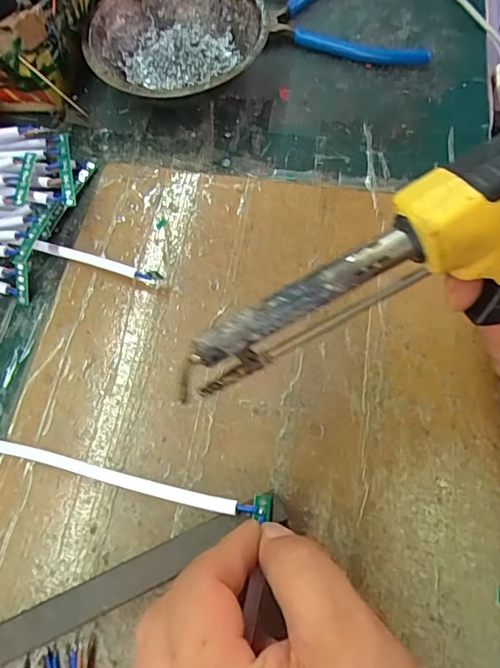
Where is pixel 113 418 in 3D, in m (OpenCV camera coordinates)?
(-0.073, 0.045, 0.278)

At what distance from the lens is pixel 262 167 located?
34.1 centimetres

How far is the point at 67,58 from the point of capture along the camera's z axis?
0.350 meters

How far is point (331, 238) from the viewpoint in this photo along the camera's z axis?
0.314 meters

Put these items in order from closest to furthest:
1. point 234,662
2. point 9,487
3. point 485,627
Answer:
point 234,662 → point 485,627 → point 9,487

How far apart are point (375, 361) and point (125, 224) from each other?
178 millimetres

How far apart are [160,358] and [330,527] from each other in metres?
0.126

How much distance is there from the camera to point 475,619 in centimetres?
23.5

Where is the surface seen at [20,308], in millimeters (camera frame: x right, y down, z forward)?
(-140, -16, 310)

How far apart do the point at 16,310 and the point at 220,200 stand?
0.472 ft

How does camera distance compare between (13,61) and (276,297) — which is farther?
(13,61)

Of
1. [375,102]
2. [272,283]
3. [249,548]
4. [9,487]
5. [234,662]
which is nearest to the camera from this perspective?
[234,662]

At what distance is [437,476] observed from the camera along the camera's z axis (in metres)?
0.258

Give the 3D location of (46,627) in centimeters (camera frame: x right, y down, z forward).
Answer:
(-8.3, 11.9, 21.7)

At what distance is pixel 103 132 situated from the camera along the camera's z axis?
360 mm

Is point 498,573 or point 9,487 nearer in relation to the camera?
point 498,573

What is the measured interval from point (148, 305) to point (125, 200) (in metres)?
0.081

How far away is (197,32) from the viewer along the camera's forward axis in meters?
0.384

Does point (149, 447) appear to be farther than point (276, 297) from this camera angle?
Yes

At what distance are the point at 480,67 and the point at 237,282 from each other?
0.826 ft

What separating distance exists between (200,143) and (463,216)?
23.8 cm

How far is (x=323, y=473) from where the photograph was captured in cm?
26.2

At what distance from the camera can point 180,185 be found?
13.14 inches
